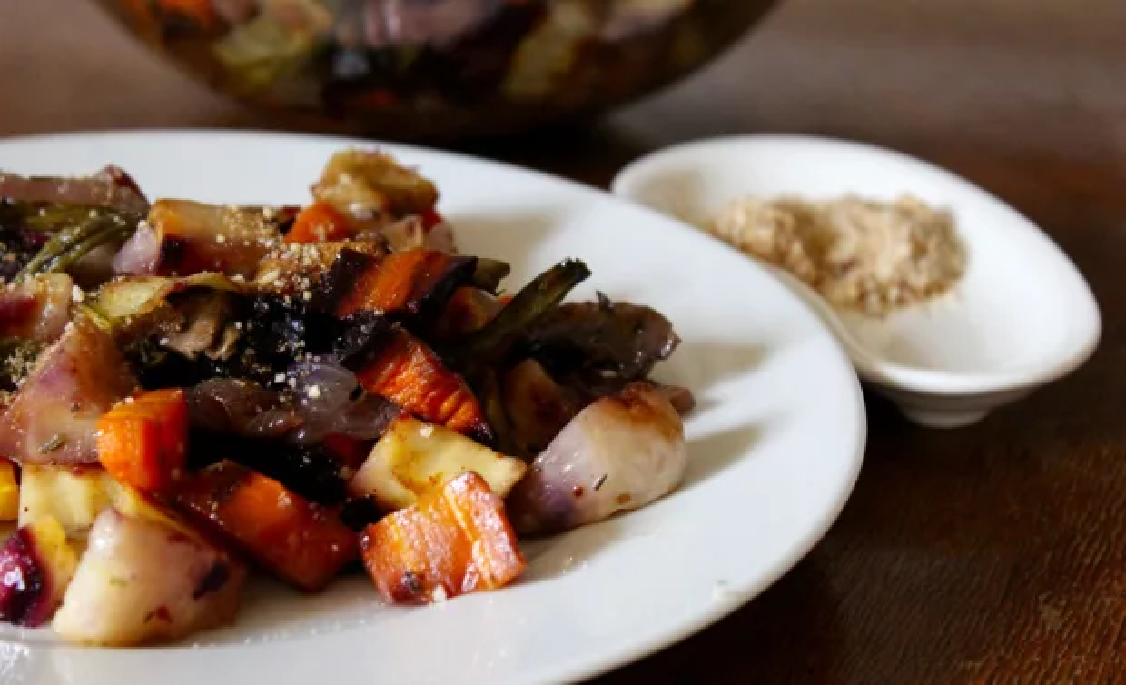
In the real scene, the small dish at 925,340 and the roasted vegetable at 146,585 are separated by twenty centimetres, point to point.
